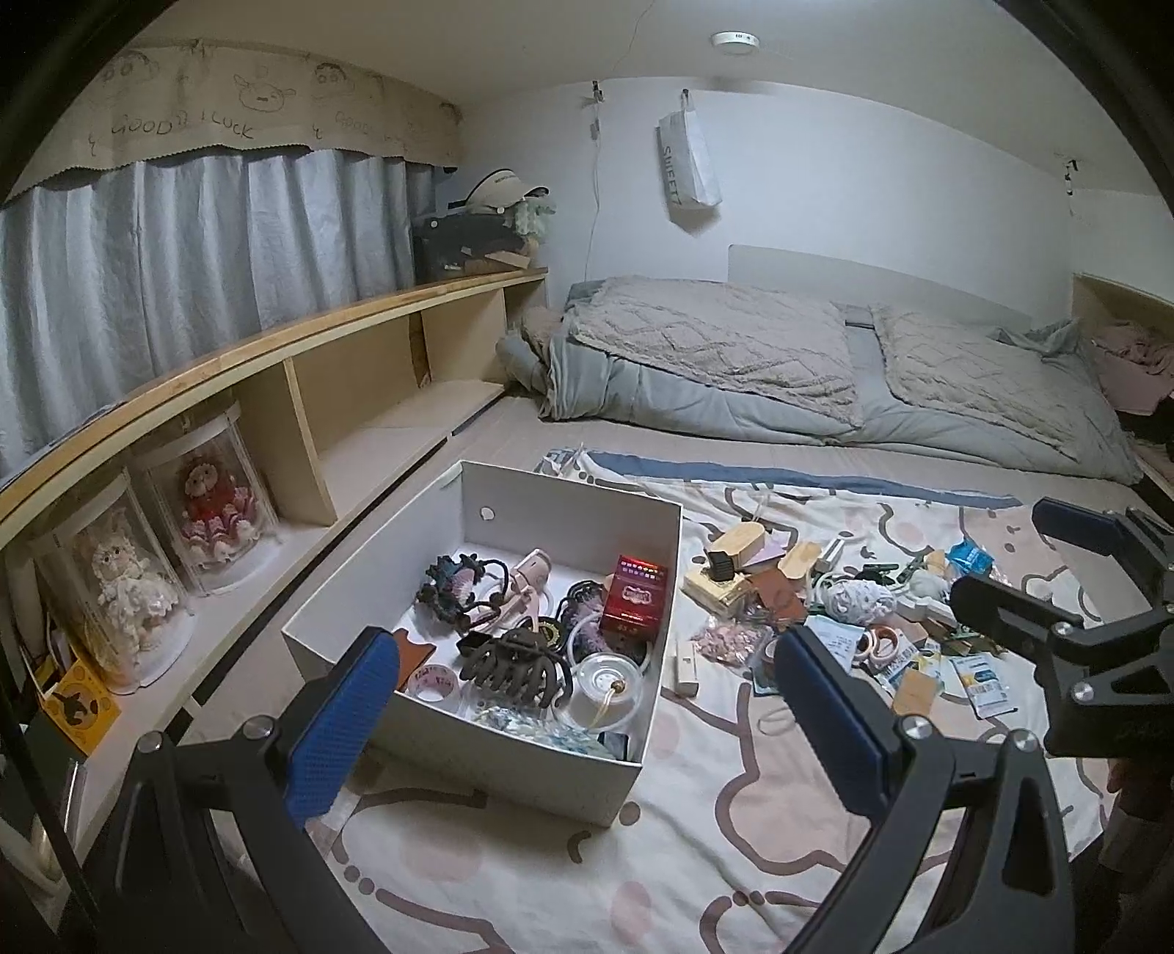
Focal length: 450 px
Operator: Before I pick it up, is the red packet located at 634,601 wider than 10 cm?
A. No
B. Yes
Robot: A
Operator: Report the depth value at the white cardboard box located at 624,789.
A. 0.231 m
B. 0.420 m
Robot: A
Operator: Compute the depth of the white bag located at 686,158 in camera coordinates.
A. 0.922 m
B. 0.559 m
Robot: A
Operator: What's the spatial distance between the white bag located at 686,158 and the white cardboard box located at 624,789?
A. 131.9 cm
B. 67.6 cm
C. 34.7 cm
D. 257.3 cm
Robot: A
